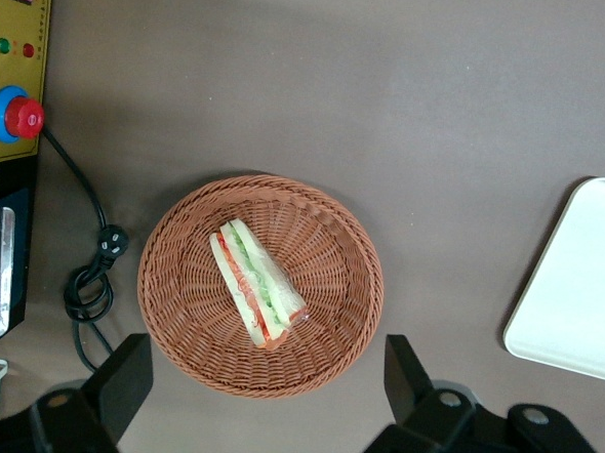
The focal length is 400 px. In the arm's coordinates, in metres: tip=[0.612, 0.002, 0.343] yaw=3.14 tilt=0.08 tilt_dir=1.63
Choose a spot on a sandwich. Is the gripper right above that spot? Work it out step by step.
Sandwich: at (255, 282)
Where the gripper would land: (287, 196)
Offset right in the image ≈ -0.035 m
Offset up in the image ≈ -0.087 m
Image right, in the arm's axes = (cos(yaw), sin(yaw)) = (cos(3.14), sin(3.14)) = (-1.000, 0.002)
Image up, in the arm's axes = (-sin(yaw), cos(yaw)) = (-0.002, -1.000)
Move = offset right × image right + offset up × image up = -0.035 × (-1.000, 0.002) + (-0.087) × (-0.002, -1.000) = (0.035, 0.087) m
Target = tip + move = (0.612, 0.002) + (0.035, 0.087) = (0.647, 0.089) m
Length of the move = √(0.035² + 0.087²) = 0.094 m
Lined up (within 0.02 m)? 0.094 ≥ 0.02, so no
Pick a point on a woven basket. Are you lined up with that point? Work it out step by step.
Woven basket: at (329, 362)
Where the gripper would land: (287, 196)
Offset right in the image ≈ 0.050 m
Offset up in the image ≈ -0.222 m
Image right, in the arm's axes = (cos(yaw), sin(yaw)) = (cos(3.14), sin(3.14)) = (-1.000, 0.002)
Image up, in the arm's axes = (-sin(yaw), cos(yaw)) = (-0.002, -1.000)
Move = offset right × image right + offset up × image up = 0.050 × (-1.000, 0.002) + (-0.222) × (-0.002, -1.000) = (-0.050, 0.222) m
Target = tip + move = (0.612, 0.002) + (-0.050, 0.222) = (0.562, 0.224) m
Length of the move = √((-0.050)² + 0.222²) = 0.228 m
Lined up (within 0.02 m)? 0.228 ≥ 0.02, so no
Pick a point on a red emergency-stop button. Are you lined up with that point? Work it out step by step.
Red emergency-stop button: at (22, 117)
Where the gripper would land: (287, 196)
Offset right in the image ≈ -0.262 m
Offset up in the image ≈ 0.091 m
Image right, in the arm's axes = (cos(yaw), sin(yaw)) = (cos(3.14), sin(3.14)) = (-1.000, 0.002)
Image up, in the arm's axes = (-sin(yaw), cos(yaw)) = (-0.002, -1.000)
Move = offset right × image right + offset up × image up = -0.262 × (-1.000, 0.002) + 0.091 × (-0.002, -1.000) = (0.262, -0.092) m
Target = tip + move = (0.612, 0.002) + (0.262, -0.092) = (0.874, -0.090) m
Length of the move = √(0.262² + (-0.092)²) = 0.278 m
Lined up (within 0.02 m)? 0.278 ≥ 0.02, so no
